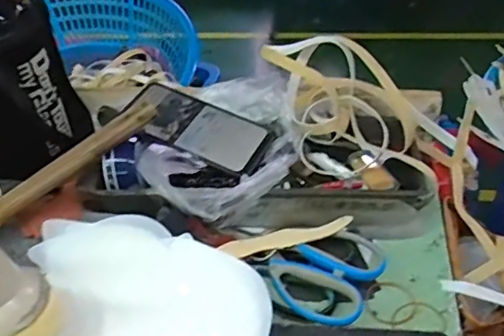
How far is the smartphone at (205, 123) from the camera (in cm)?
56.4
